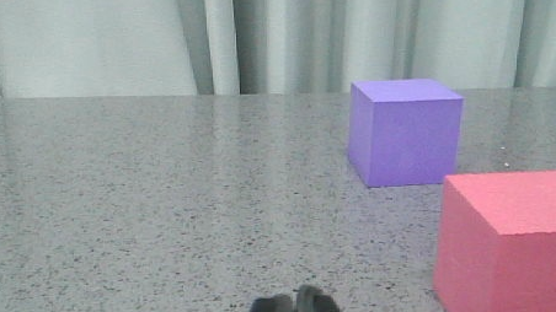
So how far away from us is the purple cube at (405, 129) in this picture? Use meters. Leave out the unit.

0.394

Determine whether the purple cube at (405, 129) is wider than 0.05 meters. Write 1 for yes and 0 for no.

1

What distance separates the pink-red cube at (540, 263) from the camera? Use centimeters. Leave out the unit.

22.3

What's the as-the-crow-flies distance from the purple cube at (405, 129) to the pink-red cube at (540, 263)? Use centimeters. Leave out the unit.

18.5

